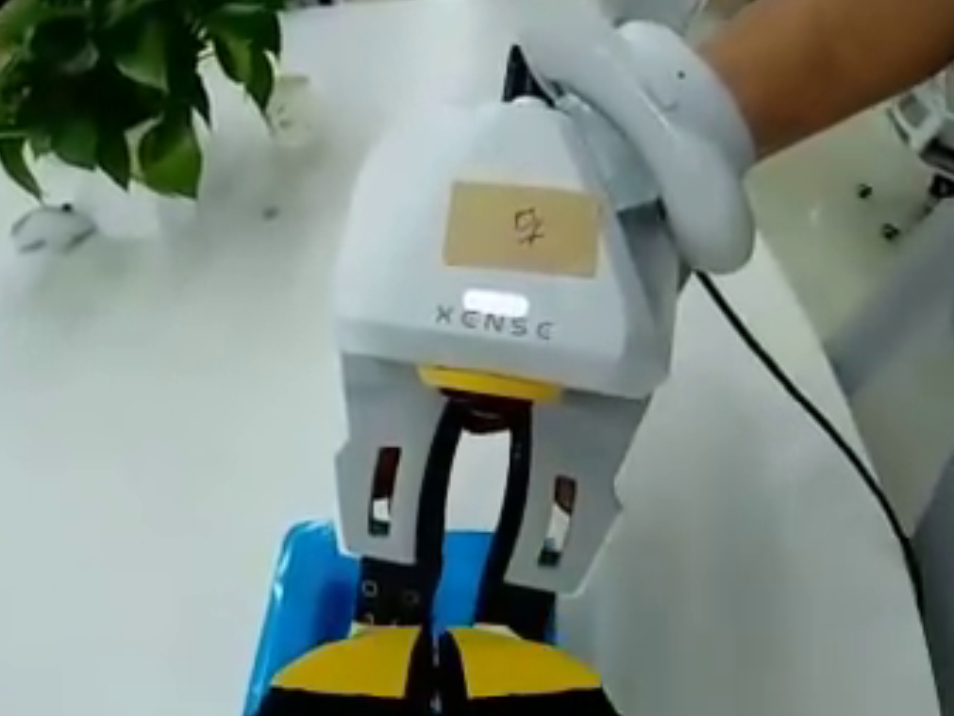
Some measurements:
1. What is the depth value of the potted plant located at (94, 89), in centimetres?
Around 39.7 cm.
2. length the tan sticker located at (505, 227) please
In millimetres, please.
I'd guess 25 mm.
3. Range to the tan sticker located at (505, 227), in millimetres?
The depth is 98 mm.
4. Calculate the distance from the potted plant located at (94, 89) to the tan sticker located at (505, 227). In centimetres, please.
Estimated: 45.8 cm.
